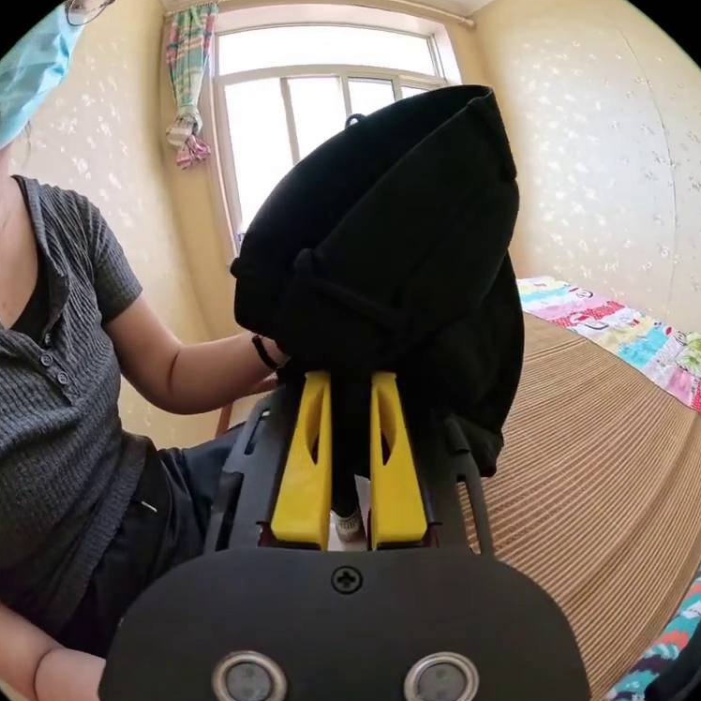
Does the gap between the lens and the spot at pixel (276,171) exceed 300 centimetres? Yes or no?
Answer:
no
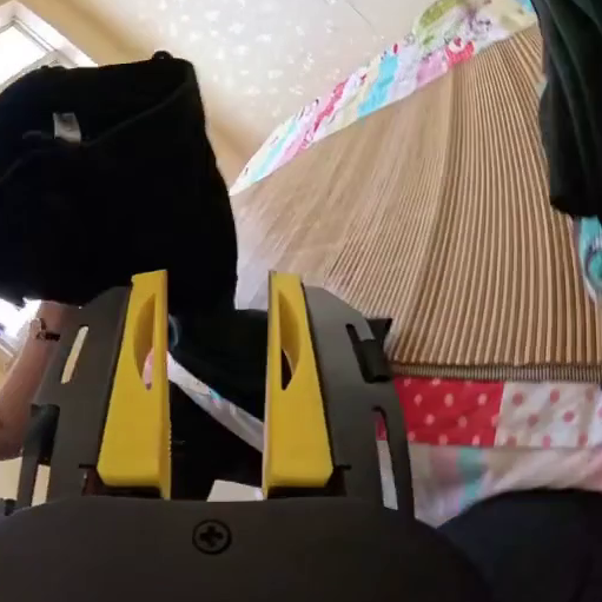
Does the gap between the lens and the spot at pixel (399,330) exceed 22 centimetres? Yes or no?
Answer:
yes
